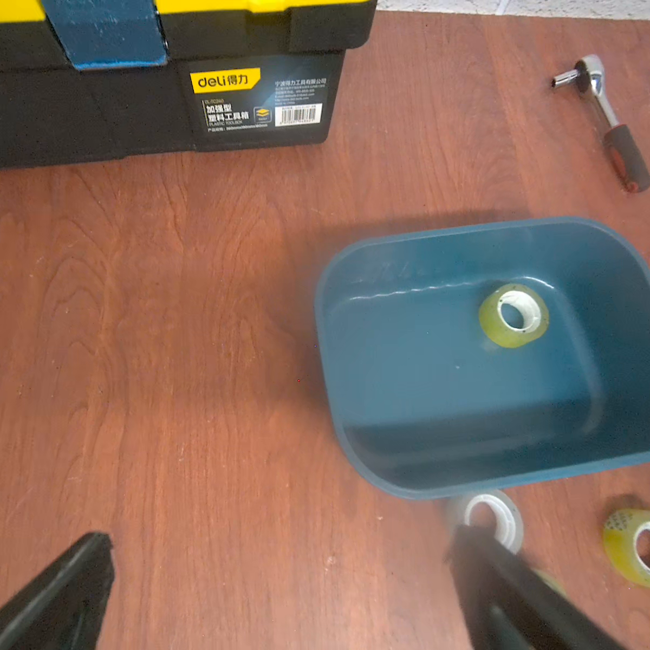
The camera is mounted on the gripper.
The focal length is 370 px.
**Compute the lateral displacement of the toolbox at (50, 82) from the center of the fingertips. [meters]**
About 0.176m left, I think.

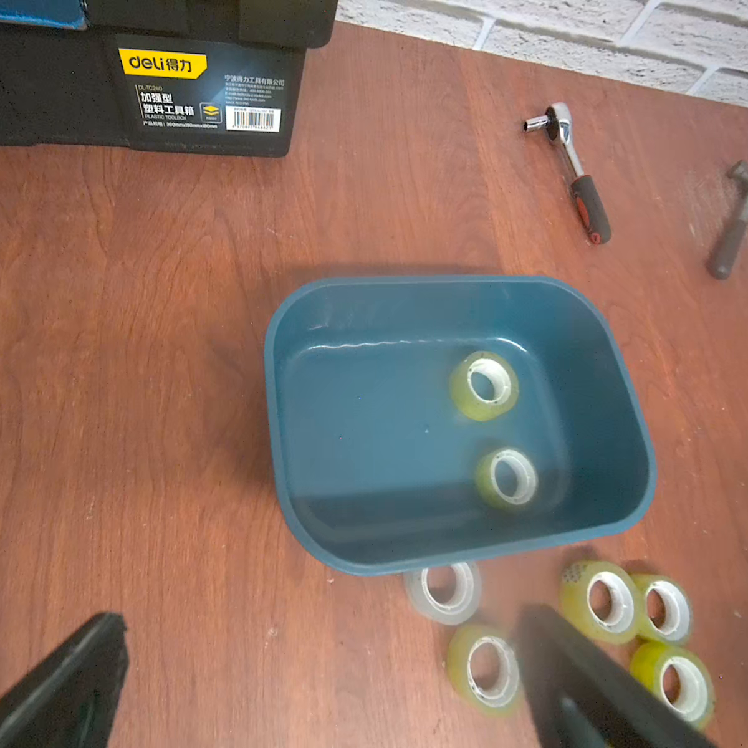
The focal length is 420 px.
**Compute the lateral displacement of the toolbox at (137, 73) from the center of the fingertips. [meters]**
About 0.127m left, I think.

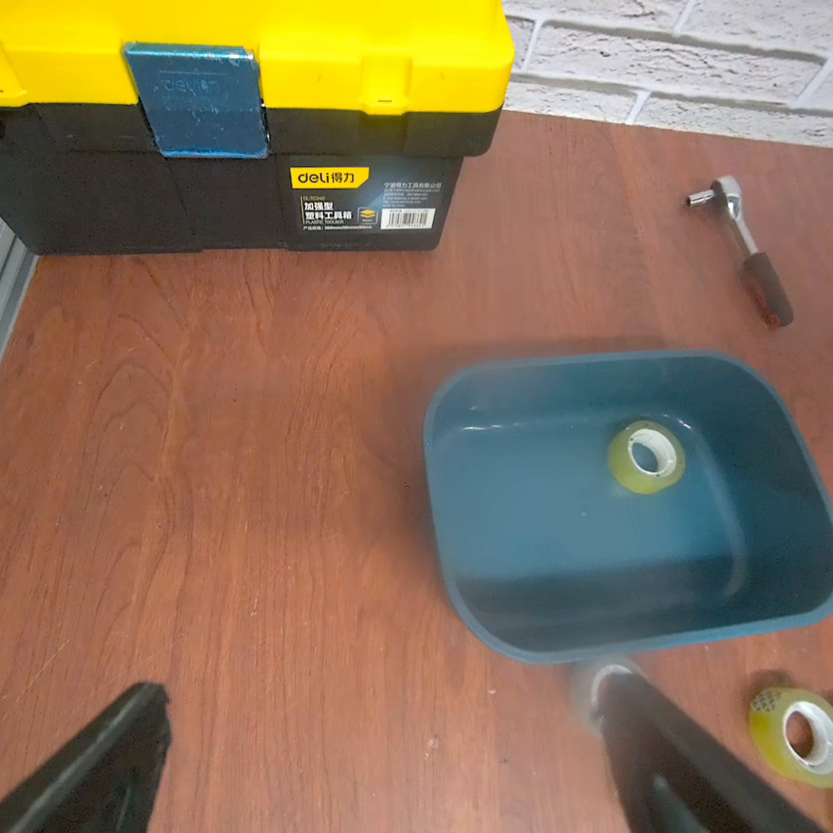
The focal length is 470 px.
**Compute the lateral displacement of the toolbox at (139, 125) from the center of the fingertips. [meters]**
About 0.149m left, I think.

